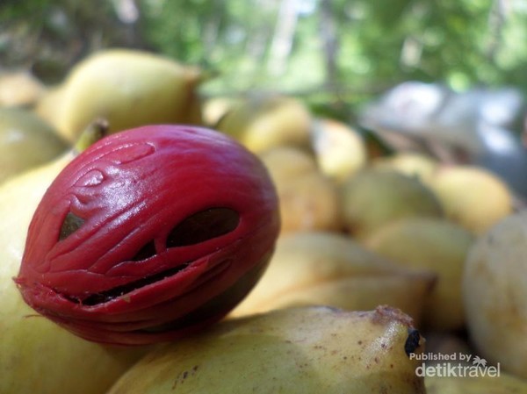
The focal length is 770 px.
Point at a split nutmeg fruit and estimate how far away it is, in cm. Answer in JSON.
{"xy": [149, 236], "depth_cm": 8.1}
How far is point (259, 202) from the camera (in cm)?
8.8
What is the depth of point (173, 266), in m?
0.082
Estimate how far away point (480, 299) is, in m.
0.108
